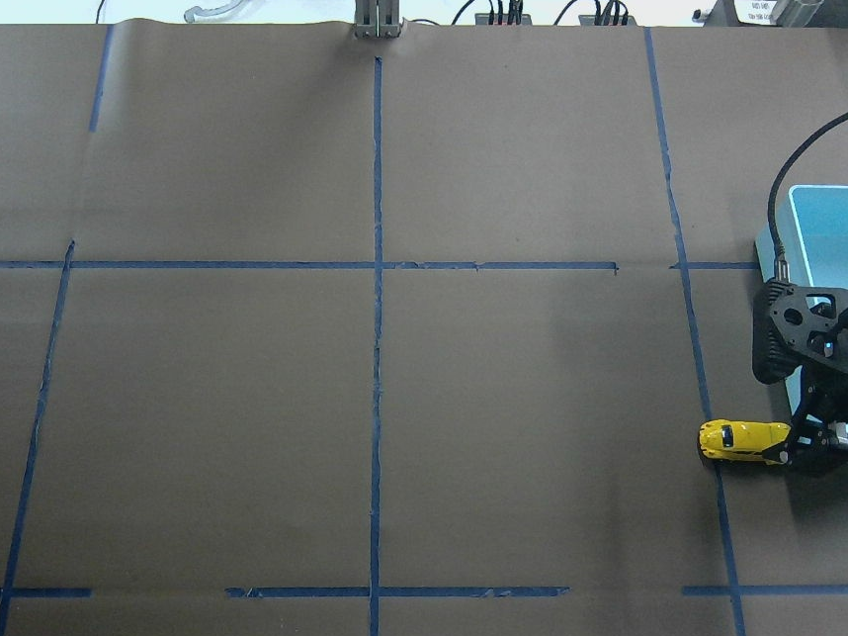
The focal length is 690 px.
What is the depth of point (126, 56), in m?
1.00
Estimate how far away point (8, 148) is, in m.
0.95
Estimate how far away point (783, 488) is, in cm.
79.7
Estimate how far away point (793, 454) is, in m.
0.63
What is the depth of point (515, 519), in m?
0.79
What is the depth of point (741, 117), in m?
0.99
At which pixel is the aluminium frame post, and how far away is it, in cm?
(377, 15), 99.2 cm
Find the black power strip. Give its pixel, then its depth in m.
(515, 15), 1.123 m
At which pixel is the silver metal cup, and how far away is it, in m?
(790, 9), 1.076 m
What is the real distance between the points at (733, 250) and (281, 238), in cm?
59.4
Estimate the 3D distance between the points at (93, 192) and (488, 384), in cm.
58.6
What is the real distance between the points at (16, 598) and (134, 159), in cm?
56.9
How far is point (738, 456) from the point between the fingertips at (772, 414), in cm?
12.2
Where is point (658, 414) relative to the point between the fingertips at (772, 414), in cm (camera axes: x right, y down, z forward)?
-6.1, 1.3, 13.8
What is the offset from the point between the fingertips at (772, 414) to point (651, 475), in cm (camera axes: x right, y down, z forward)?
-8.0, 8.0, 11.0
